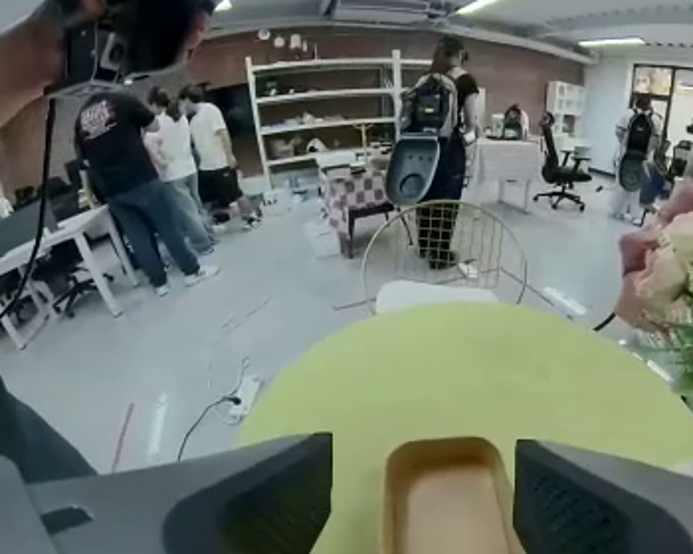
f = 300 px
Operator: Along the viewing direction, how far away is the container at 454,539? (Unit: cm) Just the number.
Robot: 19.7
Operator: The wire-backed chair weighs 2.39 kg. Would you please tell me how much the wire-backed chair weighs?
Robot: The wire-backed chair weighs 2.39 kg.
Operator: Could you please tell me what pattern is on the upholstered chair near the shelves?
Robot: A checkered pattern
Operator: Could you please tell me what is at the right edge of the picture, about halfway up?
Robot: Pink and cream flowers
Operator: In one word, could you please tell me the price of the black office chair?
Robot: Unknown
